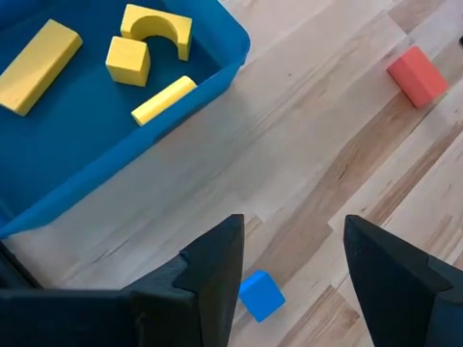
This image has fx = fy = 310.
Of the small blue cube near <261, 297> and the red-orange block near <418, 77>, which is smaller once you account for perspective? The small blue cube.
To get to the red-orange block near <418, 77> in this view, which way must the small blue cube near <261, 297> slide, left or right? Right.
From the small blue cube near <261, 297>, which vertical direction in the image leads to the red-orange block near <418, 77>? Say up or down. Up.
